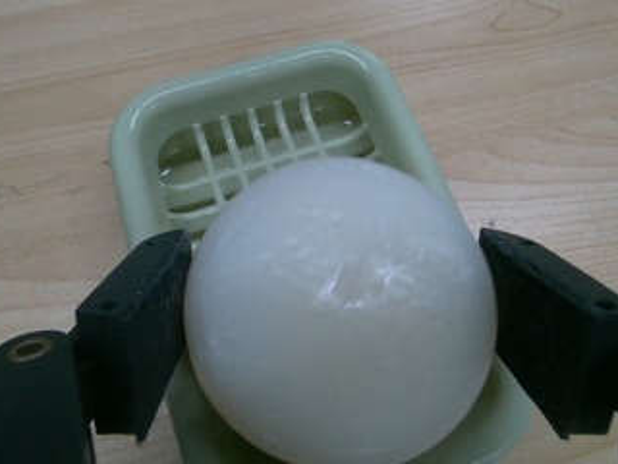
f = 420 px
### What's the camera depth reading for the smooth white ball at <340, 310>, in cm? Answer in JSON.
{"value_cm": 7.2}

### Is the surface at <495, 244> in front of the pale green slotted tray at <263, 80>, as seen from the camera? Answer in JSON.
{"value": true}

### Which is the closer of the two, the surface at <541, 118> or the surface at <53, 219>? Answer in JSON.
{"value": "surface at <53, 219>"}

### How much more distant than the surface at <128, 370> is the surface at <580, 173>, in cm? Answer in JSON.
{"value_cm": 9.2}

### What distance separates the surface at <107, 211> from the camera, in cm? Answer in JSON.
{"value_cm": 14.0}

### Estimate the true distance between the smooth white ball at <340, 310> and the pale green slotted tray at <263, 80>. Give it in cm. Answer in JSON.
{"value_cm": 8.2}

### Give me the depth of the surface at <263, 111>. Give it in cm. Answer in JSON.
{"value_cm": 13.2}

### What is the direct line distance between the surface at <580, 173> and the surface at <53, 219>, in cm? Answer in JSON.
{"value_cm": 18.8}

